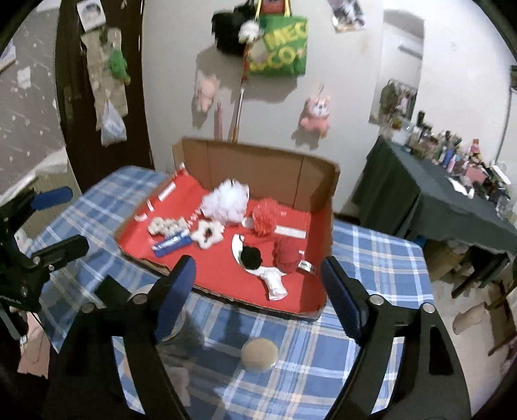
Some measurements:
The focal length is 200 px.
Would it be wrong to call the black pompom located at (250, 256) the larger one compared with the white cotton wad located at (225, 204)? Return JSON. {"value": "yes"}
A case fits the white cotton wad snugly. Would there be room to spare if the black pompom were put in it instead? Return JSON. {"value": "yes"}
